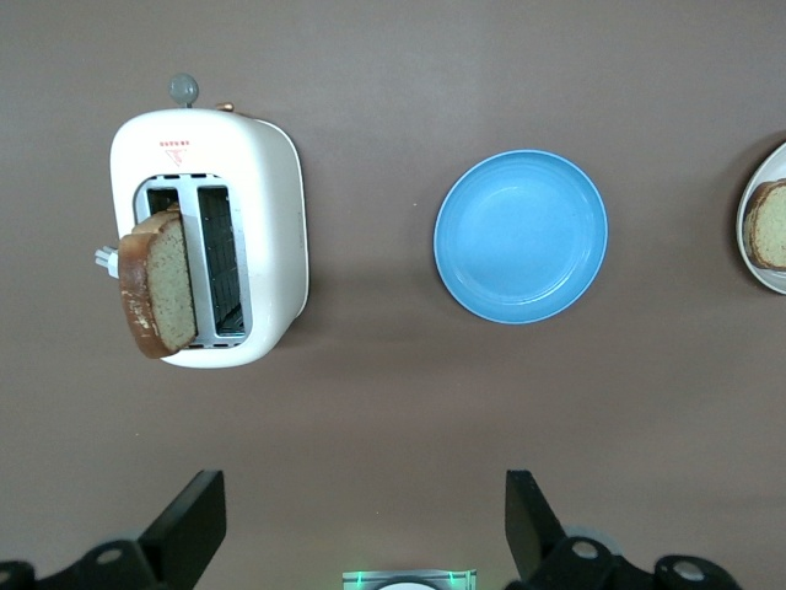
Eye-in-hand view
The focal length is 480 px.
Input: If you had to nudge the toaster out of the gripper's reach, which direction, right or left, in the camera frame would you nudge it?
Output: left
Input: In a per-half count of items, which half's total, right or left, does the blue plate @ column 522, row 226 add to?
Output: right
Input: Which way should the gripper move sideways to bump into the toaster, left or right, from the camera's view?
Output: left
